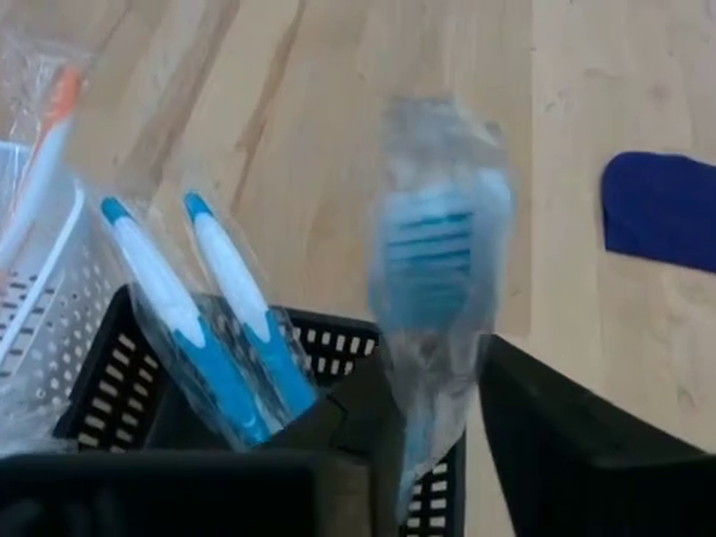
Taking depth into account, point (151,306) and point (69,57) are 9.1 in apart.
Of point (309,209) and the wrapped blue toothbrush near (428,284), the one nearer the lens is the wrapped blue toothbrush near (428,284).
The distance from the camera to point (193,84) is 13.1 in.
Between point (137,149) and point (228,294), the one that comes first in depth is point (228,294).
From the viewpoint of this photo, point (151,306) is 7.9 in away.
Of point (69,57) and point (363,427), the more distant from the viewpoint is point (69,57).
